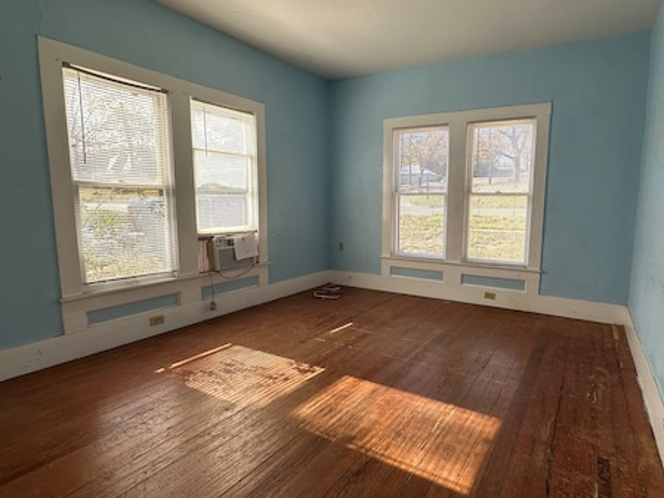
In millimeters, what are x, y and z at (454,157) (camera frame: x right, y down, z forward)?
(1487, -1092, 4325)

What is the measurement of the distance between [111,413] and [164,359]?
723 mm

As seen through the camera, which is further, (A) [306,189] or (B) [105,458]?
(A) [306,189]

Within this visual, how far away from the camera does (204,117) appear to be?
3931mm

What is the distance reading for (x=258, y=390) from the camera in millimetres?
2542

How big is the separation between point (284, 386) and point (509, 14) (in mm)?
3525

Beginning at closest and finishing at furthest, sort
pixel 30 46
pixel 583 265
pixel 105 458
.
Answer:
1. pixel 105 458
2. pixel 30 46
3. pixel 583 265

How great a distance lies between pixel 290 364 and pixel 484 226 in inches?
108

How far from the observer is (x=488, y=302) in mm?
4222

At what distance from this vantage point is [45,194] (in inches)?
116

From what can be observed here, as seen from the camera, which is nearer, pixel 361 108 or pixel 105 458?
pixel 105 458

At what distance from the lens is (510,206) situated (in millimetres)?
4039

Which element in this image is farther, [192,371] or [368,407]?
[192,371]

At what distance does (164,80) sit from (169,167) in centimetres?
74

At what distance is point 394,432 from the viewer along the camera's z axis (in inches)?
78.7

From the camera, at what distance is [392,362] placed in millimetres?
2856

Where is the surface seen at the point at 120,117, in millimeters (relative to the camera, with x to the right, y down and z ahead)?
(-1642, -1050, 3313)

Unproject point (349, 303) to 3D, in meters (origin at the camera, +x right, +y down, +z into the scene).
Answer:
(0.25, 0.66, 4.52)

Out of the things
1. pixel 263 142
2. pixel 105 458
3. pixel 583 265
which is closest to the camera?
pixel 105 458

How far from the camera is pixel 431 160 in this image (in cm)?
460

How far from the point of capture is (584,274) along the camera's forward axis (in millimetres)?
3618

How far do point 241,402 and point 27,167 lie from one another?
84.3 inches

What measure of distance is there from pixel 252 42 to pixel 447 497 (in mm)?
4313
